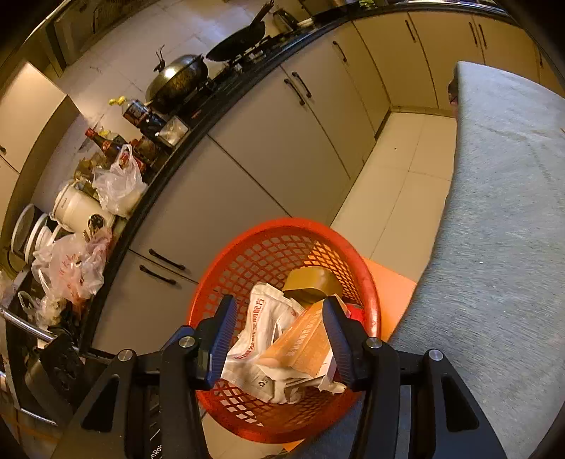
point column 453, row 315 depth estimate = 96 mm
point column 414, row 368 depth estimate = 62 mm
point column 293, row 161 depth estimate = 777 mm
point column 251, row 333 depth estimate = 217 mm
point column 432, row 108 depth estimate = 927 mm
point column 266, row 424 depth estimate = 137 mm
